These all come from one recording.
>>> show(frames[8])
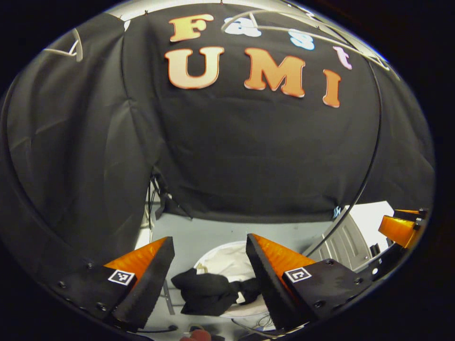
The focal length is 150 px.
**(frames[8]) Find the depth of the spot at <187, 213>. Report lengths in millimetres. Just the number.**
1026

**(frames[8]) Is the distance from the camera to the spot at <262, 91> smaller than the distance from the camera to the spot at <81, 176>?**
no

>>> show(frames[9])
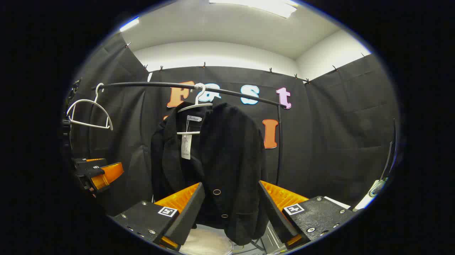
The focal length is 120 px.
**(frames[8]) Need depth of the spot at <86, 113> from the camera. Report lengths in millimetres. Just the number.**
406

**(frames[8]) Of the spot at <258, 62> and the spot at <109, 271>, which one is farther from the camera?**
spot at <258, 62>

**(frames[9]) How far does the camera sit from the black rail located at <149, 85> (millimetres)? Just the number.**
317

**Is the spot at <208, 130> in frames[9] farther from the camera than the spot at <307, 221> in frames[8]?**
no

